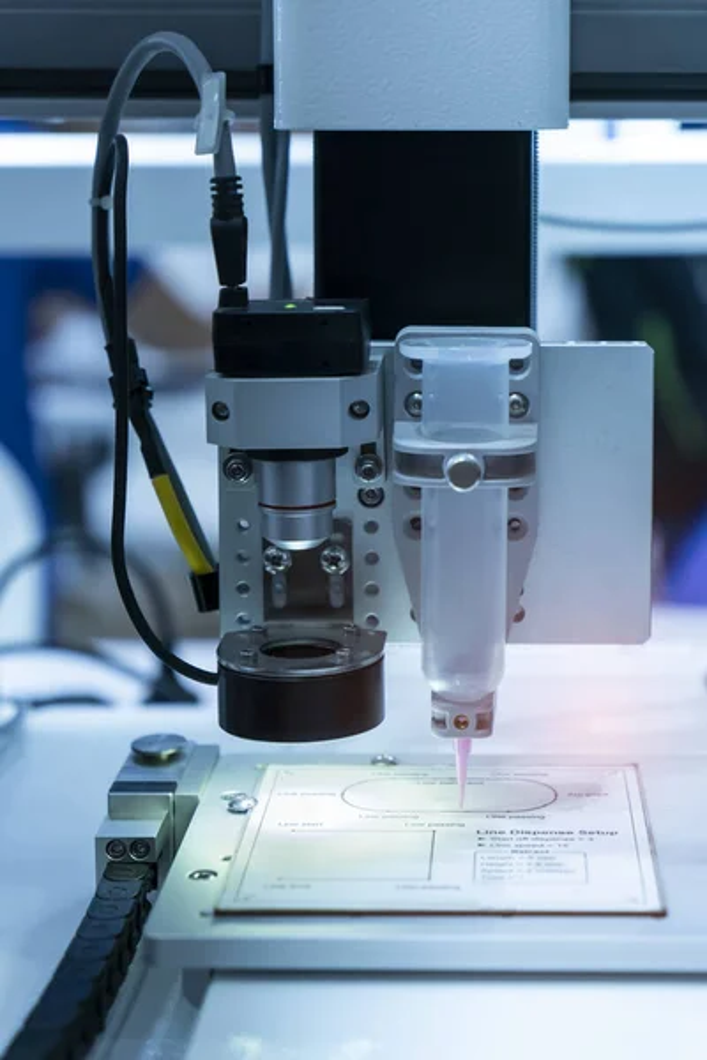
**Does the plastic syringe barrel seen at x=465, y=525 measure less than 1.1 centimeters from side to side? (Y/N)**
N

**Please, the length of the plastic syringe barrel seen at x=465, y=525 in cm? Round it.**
roughly 12 centimeters

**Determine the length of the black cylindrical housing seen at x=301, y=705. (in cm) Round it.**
roughly 5 centimeters

